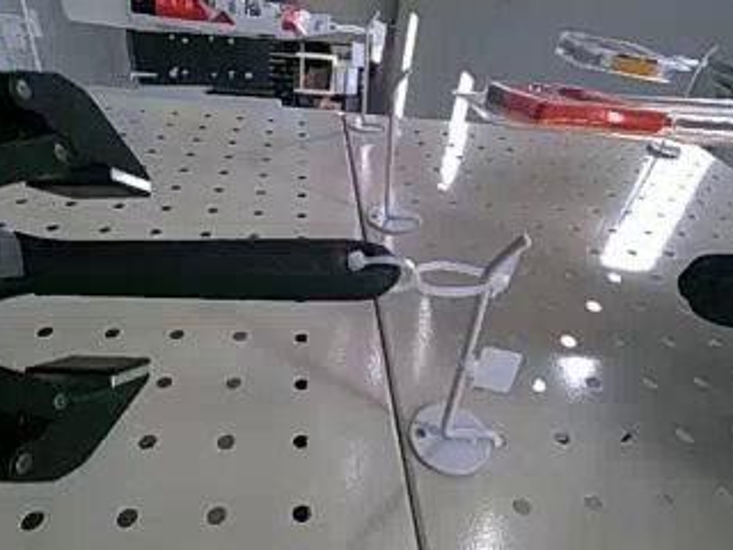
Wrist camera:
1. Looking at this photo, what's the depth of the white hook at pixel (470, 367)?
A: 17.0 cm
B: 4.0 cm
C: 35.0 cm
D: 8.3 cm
A
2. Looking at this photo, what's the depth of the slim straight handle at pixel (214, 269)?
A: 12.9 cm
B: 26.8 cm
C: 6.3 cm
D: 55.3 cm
A
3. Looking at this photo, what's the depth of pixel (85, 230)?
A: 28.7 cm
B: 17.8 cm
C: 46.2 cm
A
